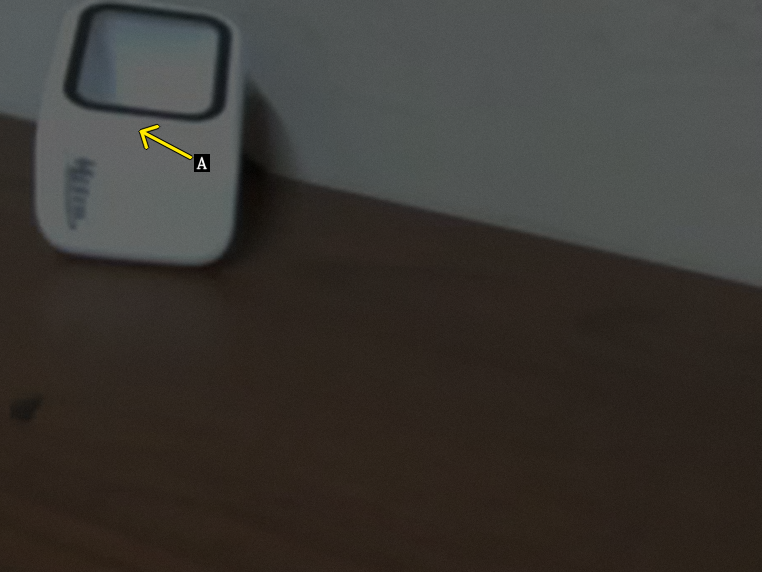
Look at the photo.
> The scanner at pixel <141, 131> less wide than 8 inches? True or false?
True.
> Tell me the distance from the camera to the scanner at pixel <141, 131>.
18.4 inches.
